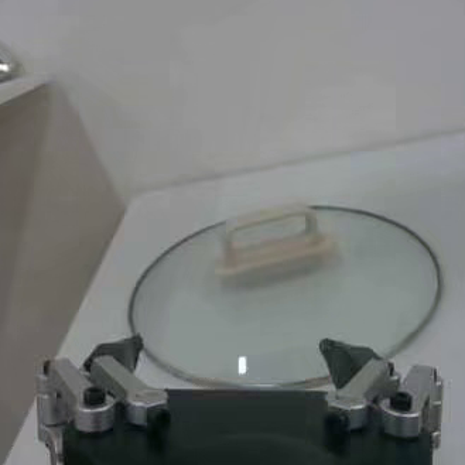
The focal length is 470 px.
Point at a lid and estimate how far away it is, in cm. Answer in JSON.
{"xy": [284, 289], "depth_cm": 41.7}
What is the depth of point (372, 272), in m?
0.41
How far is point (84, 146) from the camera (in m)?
0.70
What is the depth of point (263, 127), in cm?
67.6
